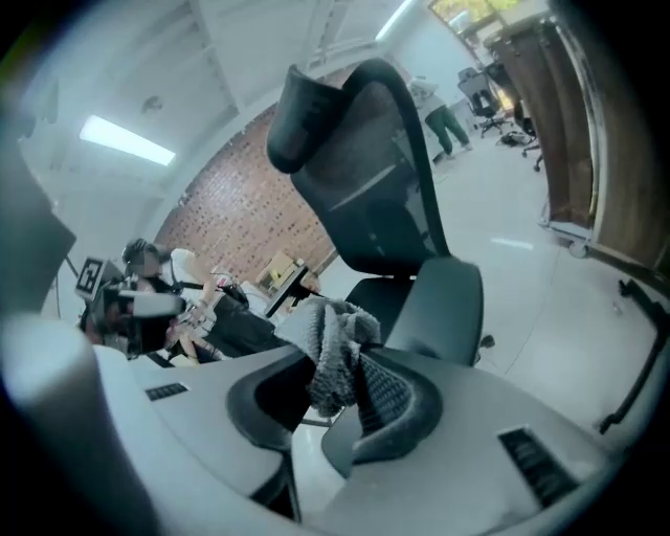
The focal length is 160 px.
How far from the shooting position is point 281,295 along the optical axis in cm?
60.4

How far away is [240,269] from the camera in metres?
2.271

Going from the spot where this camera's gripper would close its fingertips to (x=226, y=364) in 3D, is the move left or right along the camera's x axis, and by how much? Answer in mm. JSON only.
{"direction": "left", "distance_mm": 47}

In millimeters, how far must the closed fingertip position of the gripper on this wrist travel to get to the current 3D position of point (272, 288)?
2183

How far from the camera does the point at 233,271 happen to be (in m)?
2.252

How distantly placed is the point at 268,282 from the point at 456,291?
7.271 ft

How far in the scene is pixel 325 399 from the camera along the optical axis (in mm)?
81

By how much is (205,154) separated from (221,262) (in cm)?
172.7

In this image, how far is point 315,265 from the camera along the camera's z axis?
8.511ft

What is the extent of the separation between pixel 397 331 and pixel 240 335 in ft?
3.494

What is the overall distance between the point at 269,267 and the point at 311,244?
76.3 cm

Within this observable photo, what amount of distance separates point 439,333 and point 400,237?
0.328 m

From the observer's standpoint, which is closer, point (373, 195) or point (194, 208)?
point (373, 195)

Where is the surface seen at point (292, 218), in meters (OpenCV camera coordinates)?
(-0.658, -0.752, 2.321)

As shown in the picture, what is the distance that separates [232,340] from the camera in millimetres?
859

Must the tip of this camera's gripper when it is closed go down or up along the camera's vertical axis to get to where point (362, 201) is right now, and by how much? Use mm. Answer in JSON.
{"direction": "up", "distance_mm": 237}

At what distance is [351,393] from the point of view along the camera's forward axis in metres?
0.086

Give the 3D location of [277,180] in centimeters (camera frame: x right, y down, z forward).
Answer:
(-86.3, -130.2, 212.3)

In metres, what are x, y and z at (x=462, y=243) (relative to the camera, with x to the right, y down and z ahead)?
(1.001, -0.188, 1.047)

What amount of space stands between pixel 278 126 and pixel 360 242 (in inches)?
17.81

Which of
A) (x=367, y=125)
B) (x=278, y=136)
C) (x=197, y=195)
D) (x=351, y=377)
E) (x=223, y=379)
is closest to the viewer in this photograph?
(x=223, y=379)

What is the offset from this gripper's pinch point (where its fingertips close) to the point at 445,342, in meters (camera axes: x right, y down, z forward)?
(0.099, 0.011, 0.003)

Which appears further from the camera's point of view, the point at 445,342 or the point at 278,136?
the point at 278,136

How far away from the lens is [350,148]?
13.11 inches

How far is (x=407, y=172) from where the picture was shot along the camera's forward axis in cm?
28.1

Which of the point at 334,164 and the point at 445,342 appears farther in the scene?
the point at 334,164

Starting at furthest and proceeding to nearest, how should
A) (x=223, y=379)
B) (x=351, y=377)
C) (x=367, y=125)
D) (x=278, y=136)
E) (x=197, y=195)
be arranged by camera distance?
(x=197, y=195) > (x=278, y=136) > (x=367, y=125) > (x=351, y=377) > (x=223, y=379)
